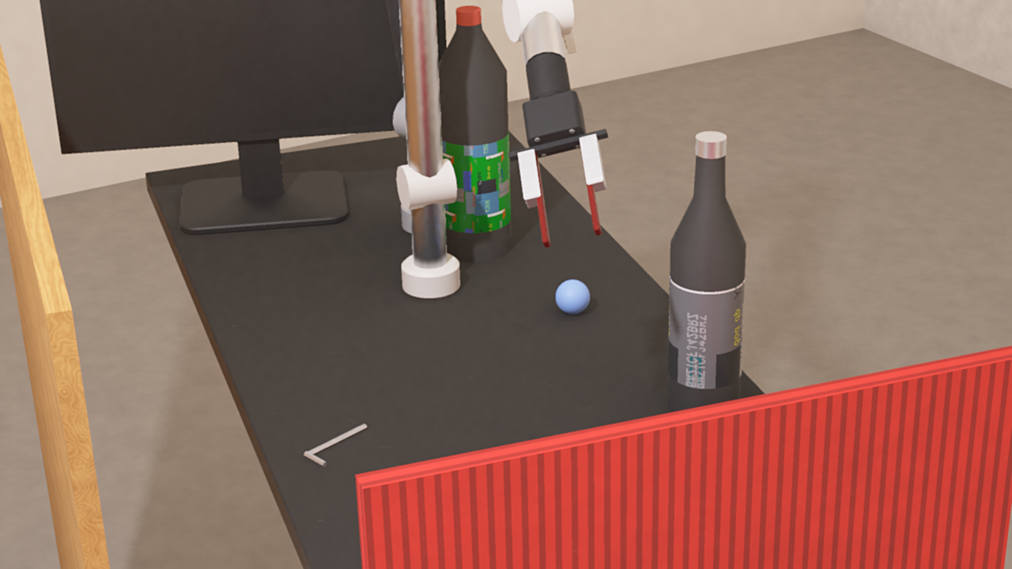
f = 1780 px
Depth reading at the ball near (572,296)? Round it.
7 feet
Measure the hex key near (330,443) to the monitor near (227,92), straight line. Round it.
2 feet
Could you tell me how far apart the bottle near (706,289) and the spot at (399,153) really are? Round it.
3 feet
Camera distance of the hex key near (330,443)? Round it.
6 feet
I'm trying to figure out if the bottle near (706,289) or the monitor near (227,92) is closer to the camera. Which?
the bottle
